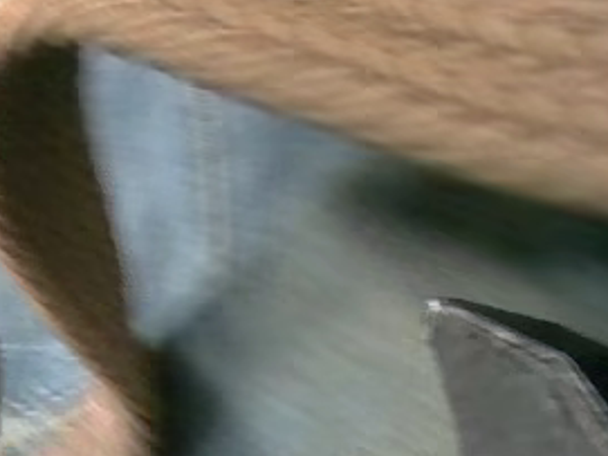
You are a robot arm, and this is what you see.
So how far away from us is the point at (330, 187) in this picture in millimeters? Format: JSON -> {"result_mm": 132}
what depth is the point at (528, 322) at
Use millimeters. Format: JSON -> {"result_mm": 89}
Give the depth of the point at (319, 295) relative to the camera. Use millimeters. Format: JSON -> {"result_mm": 131}
